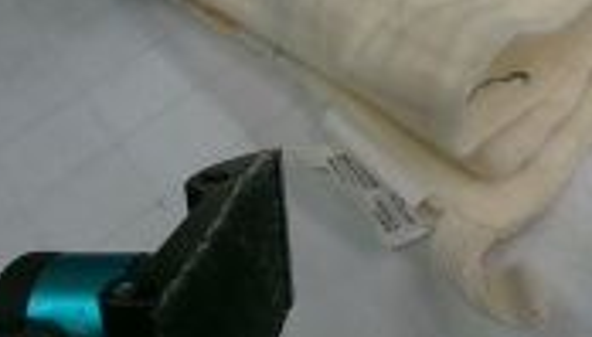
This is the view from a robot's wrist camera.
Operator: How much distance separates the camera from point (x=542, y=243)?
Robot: 13.4 cm
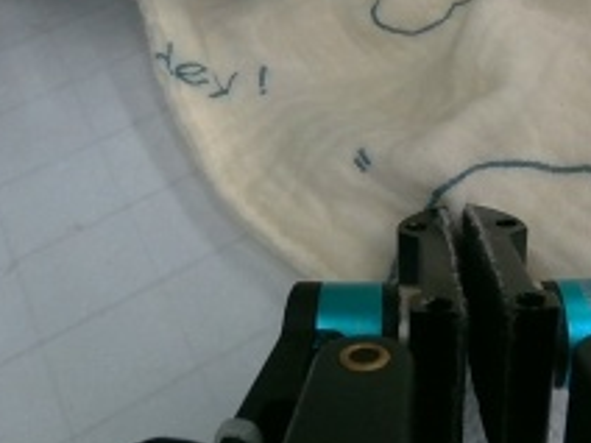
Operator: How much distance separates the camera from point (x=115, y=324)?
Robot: 11.9 cm
